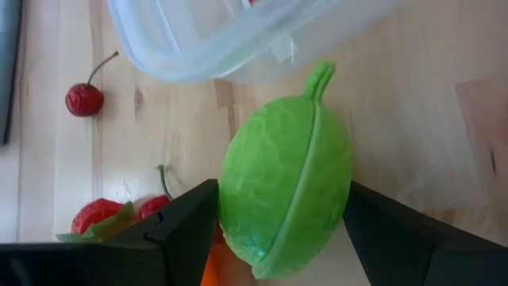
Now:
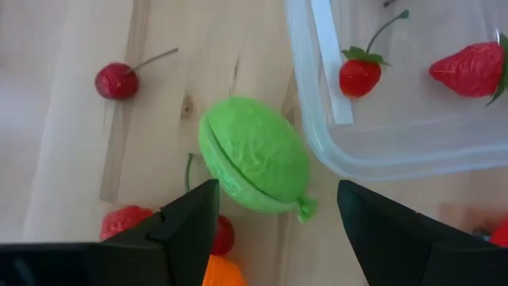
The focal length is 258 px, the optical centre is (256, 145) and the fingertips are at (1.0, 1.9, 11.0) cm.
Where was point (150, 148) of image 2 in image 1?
[118, 147]
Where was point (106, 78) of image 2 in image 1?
[69, 97]
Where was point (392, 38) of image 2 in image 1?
out of view
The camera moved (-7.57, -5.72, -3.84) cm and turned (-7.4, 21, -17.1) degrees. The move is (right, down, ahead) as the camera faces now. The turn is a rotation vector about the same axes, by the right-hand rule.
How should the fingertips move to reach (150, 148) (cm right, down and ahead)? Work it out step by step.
Match in image 1: (118, 147)
Lens distortion: small
Without the rotation = (118, 147) rotated by (7.4, -21, 17.1) degrees = (-32, 35)
Parallax in x = -32 - 150 = -182 px
Pixels from centre = -32 - 256 = -288 px
Depth = (focal length · move right - pixels from centre · move ahead) / parallax = (258 · (-7.57) - (-288) · (-3.84)) / (-182) = (-1953.06 - 1105.92) / (-182) = -3058.98 / (-182) = 16.8 cm
Right of the camera = (x - centre x) · depth / focal length = (150 - 256) · 16.8 / 258 = -6.9 cm
Down from the camera = (y - centre y) · depth / focal length = (148 - 145) · 16.8 / 258 = 0.2 cm
Offset = (right, down, depth) - fingertips = (-6.9, 0.2, 16.8) - (1.0, 1.9, 11.0) = (-7.9, -1.7, 5.8) cm
Between the fingers? no
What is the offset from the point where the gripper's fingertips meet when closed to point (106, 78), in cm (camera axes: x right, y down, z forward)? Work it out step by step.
Match in image 1: (69, 97)
Lens distortion: small
Without the rotation = (69, 97) rotated by (7.4, -21, 17.1) degrees = (-113, -73)
Parallax in x = -113 - 106 = -219 px
Pixels from centre = -113 - 256 = -369 px
Depth = (focal length · move right - pixels from centre · move ahead) / parallax = (258 · (-7.57) - (-369) · (-3.84)) / (-219) = (-1953.06 - 1416.96) / (-219) = -3370.02 / (-219) = 15.4 cm
Right of the camera = (x - centre x) · depth / focal length = (106 - 256) · 15.4 / 258 = -9.0 cm
Down from the camera = (y - centre y) · depth / focal length = (78 - 145) · 15.4 / 258 = -4.0 cm
Offset = (right, down, depth) - fingertips = (-9.0, -4.0, 15.4) - (1.0, 1.9, 11.0) = (-10.0, -5.9, 4.4) cm
Between the fingers? no
